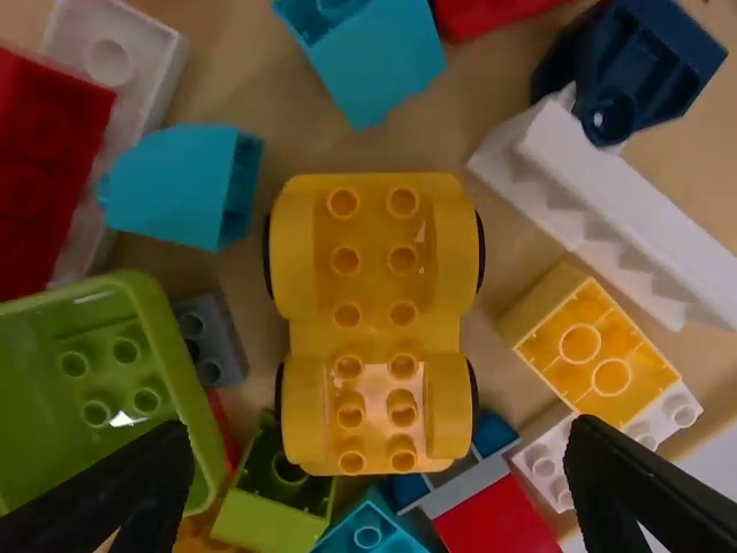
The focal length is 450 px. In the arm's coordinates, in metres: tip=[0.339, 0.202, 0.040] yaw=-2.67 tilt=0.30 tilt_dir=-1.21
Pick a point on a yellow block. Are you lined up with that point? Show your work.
Yellow block: pixel (582, 347)
Spot straight below the gripper: (375, 370)
Error right in the image ≈ 0.066 m
Error up in the image ≈ 0.006 m
Image right, in the arm's axes = (cos(yaw), sin(yaw)) = (cos(-2.67), sin(-2.67)) = (-0.891, -0.454)
Image up, in the arm's axes = (-sin(yaw), cos(yaw)) = (0.454, -0.891)
Move = error right × image right + error up × image up = 0.066 × (-0.891, -0.454) + 0.006 × (0.454, -0.891) = (-0.056, -0.035) m
New position = tip + move = (0.339, 0.202) + (-0.056, -0.035) = (0.283, 0.167) m
Length of the move = √((-0.056)² + (-0.035)²) = 0.066 m
Lined up (within 0.02 m)? 0.066 ≥ 0.02, so no
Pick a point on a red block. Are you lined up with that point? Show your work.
Red block: pixel (495, 520)
Spot straight below the gripper: (375, 370)
Error right in the image ≈ 0.040 m
Error up in the image ≈ -0.055 m
Image right, in the arm's axes = (cos(yaw), sin(yaw)) = (cos(-2.67), sin(-2.67)) = (-0.891, -0.454)
Image up, in the arm's axes = (-sin(yaw), cos(yaw)) = (0.454, -0.891)
Move = error right × image right + error up × image up = 0.040 × (-0.891, -0.454) + (-0.055) × (0.454, -0.891) = (-0.061, 0.031) m
New position = tip + move = (0.339, 0.202) + (-0.061, 0.031) = (0.278, 0.233) m
Length of the move = √((-0.061)² + 0.031²) = 0.068 m
Lined up (within 0.02 m)? 0.068 ≥ 0.02, so no
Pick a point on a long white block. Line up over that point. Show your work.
Long white block: pixel (622, 220)
Spot straight below the gripper: (375, 370)
Error right in the image ≈ 0.064 m
Error up in the image ≈ 0.046 m
Image right, in the arm's axes = (cos(yaw), sin(yaw)) = (cos(-2.67), sin(-2.67)) = (-0.891, -0.454)
Image up, in the arm's axes = (-sin(yaw), cos(yaw)) = (0.454, -0.891)
Move = error right × image right + error up × image up = 0.064 × (-0.891, -0.454) + 0.046 × (0.454, -0.891) = (-0.036, -0.070) m
New position = tip + move = (0.339, 0.202) + (-0.036, -0.070) = (0.303, 0.132) m
Length of the move = √((-0.036)² + (-0.070)²) = 0.079 m
Lined up already (within 0.02 m)? 0.079 ≥ 0.02, so no
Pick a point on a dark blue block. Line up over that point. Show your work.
Dark blue block: pixel (651, 69)
Spot straight below the gripper: (375, 370)
Error right in the image ≈ 0.071 m
Error up in the image ≈ 0.084 m
Image right, in the arm's axes = (cos(yaw), sin(yaw)) = (cos(-2.67), sin(-2.67)) = (-0.891, -0.454)
Image up, in the arm's axes = (-sin(yaw), cos(yaw)) = (0.454, -0.891)
Move = error right × image right + error up × image up = 0.071 × (-0.891, -0.454) + 0.084 × (0.454, -0.891) = (-0.025, -0.107) m
New position = tip + move = (0.339, 0.202) + (-0.025, -0.107) = (0.314, 0.095) m
Length of the move = √((-0.025)² + (-0.107)²) = 0.110 m
Lined up already (within 0.02 m)? 0.110 ≥ 0.02, so no
